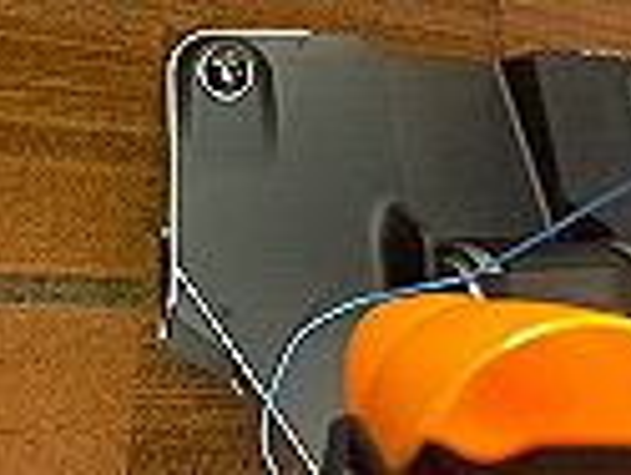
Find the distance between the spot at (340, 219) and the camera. I'd say 45.2 centimeters.
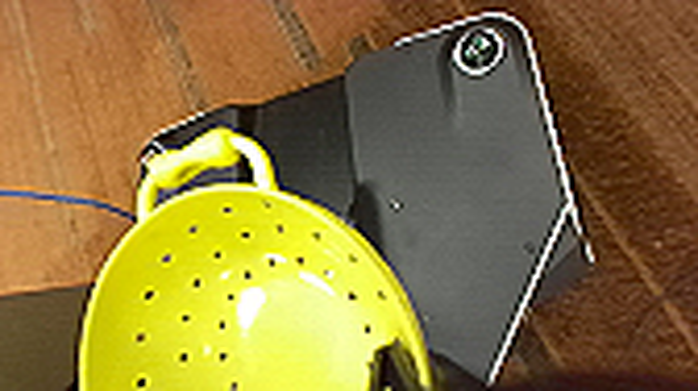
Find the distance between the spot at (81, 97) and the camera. I'd say 118.0 centimeters.
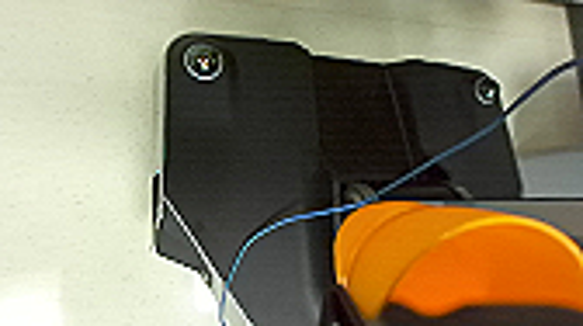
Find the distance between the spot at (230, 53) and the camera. I'd say 47.4 centimeters.
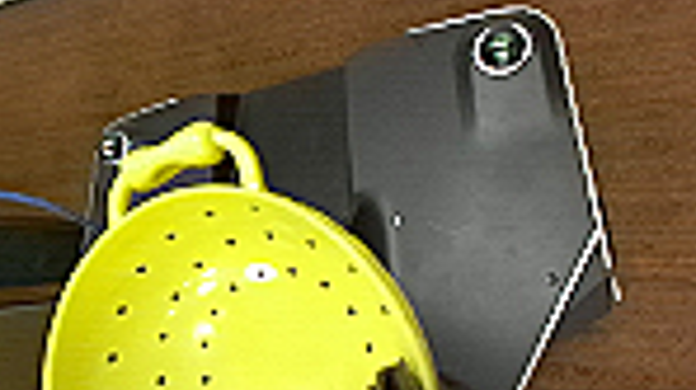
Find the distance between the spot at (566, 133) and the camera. I'd say 39.5 centimeters.
